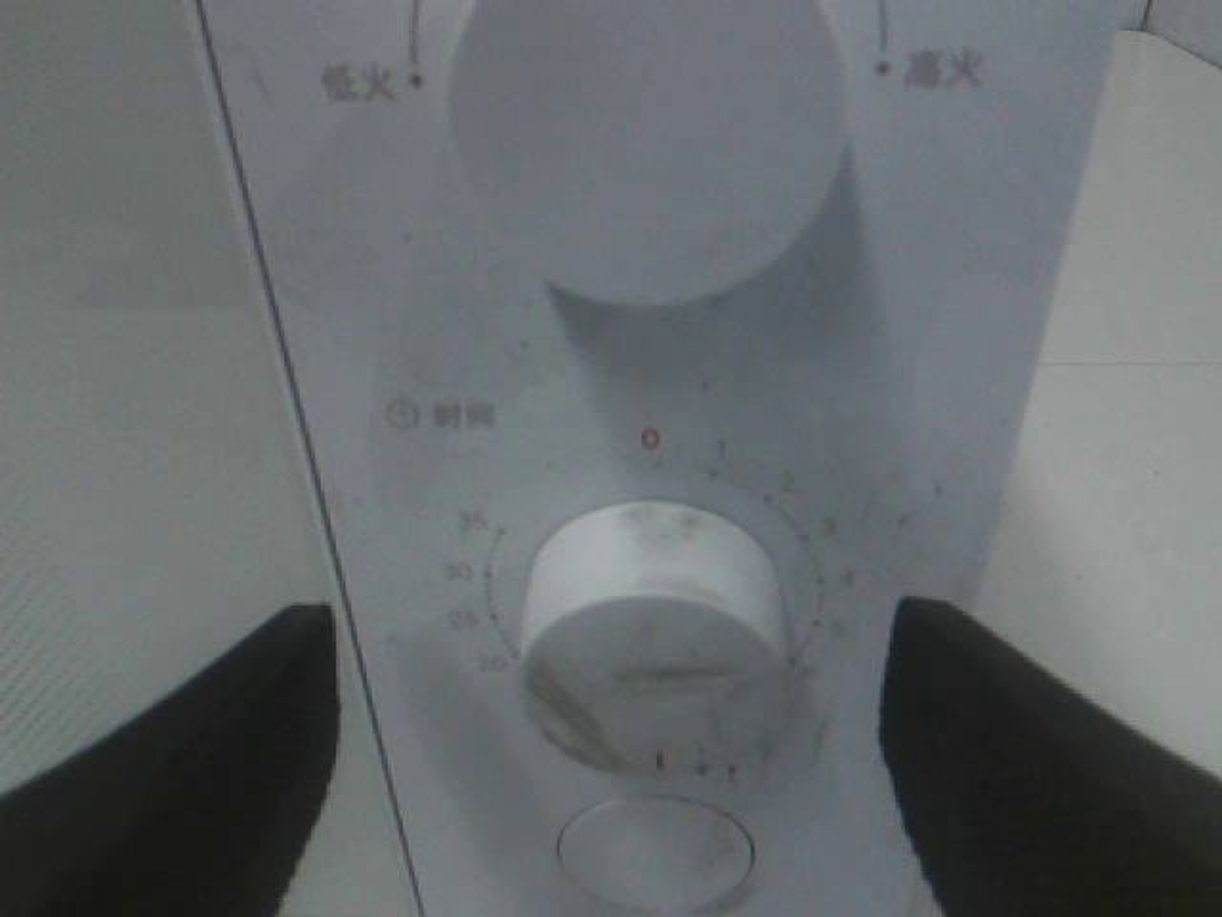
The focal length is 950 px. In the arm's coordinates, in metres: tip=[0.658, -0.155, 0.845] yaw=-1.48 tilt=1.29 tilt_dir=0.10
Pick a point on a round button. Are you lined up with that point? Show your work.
Round button: pixel (669, 854)
Where the gripper would land if it went straight down: (612, 670)
Gap right in the picture ≈ 0.010 m
Gap up in the picture ≈ 0.014 m, ignoring height (the point only appears below the landing spot because of the viewpoint)
Picture right, in the arm's axes = (cos(yaw), sin(yaw)) = (cos(-1.48), sin(-1.48)) = (0.091, -0.996)
Picture up, in the arm's axes = (-sin(yaw), cos(yaw)) = (0.996, 0.091)
Move = gap right · picture right + gap up · picture up = 0.010 · (0.091, -0.996) + 0.014 · (0.996, 0.091) = (0.015, -0.009) m
New position = tip + move = (0.658, -0.155) + (0.015, -0.009) = (0.673, -0.164) m
Distance to move = √(0.015² + (-0.009)²) = 0.017 m
Lined up (within 0.02 m)? 0.017 < 0.02, so yes
